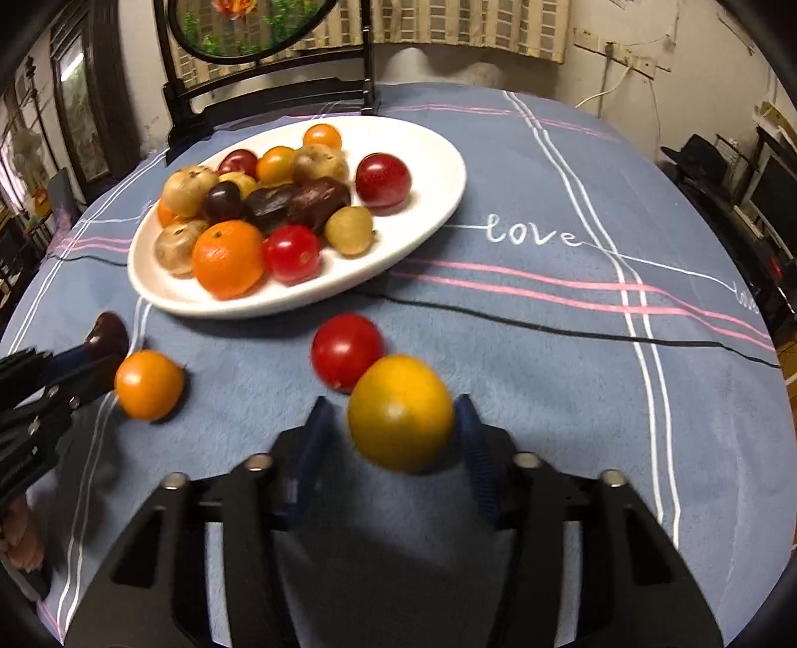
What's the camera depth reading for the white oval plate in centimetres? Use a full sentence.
Along the camera's viewing axis, the white oval plate is 20.1 cm out.
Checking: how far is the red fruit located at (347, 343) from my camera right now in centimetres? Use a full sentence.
From where the picture was taken, the red fruit located at (347, 343) is about 11.6 cm away.
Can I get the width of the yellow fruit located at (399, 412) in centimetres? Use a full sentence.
The yellow fruit located at (399, 412) is roughly 3.6 cm across.
